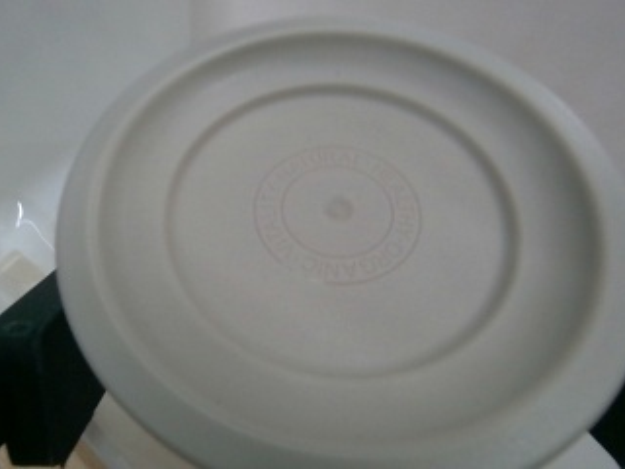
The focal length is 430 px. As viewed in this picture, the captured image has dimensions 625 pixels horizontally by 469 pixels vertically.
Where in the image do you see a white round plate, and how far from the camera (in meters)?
(350, 258), 0.076 meters

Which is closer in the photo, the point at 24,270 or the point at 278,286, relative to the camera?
the point at 278,286

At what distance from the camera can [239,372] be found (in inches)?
2.37

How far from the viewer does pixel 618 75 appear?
0.112 m

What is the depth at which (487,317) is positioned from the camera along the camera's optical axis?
0.231 feet

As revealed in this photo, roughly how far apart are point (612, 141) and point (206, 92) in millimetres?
109

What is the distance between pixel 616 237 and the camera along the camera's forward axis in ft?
0.241

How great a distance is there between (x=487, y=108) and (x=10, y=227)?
164mm

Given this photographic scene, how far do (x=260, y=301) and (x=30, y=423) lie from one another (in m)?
0.041

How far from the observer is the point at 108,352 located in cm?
5.7

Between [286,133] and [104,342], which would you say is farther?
[286,133]

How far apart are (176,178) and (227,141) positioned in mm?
13

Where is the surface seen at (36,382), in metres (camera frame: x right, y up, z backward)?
(-0.042, -0.022, -0.061)

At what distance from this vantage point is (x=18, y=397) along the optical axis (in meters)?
0.062

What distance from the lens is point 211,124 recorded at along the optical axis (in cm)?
8.4

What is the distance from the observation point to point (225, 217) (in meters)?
0.078

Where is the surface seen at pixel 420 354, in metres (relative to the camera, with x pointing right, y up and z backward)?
(0.016, -0.018, -0.066)
